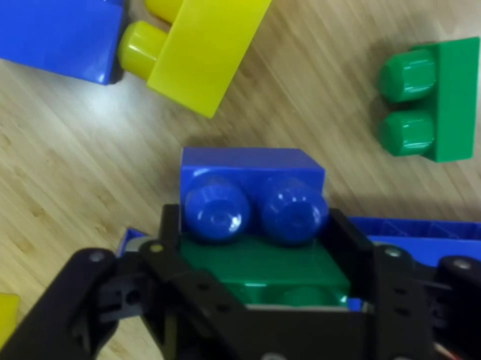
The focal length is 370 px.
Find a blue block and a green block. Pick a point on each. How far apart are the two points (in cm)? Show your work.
Blue block: pixel (55, 35), depth ≈ 17.3 cm
Green block: pixel (429, 74), depth ≈ 19.0 cm
Difference across the image ≈ 18.8 cm
Depth difference = 19.0 - 17.3 = 1.7 cm
Straight-line distance = √(difference across the image² + depth difference²) = √(18.8² + 1.7²) = 18.9 cm
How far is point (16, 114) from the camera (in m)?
0.214
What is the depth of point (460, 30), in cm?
21.0
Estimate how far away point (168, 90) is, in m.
0.182
